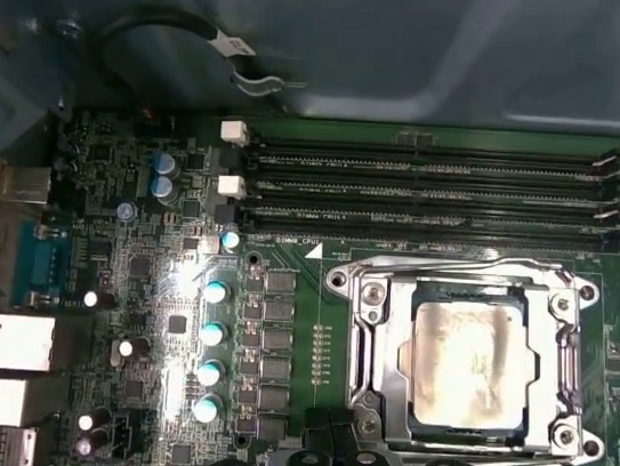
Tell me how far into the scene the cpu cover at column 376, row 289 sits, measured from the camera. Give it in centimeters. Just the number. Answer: 16.5
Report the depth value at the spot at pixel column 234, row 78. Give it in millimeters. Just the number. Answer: 158
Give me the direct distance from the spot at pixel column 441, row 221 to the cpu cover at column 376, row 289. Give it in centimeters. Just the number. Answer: 3.7
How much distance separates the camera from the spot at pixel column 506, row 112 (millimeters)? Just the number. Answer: 172
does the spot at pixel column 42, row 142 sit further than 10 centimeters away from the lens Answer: yes
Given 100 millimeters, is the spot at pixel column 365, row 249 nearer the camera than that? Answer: no
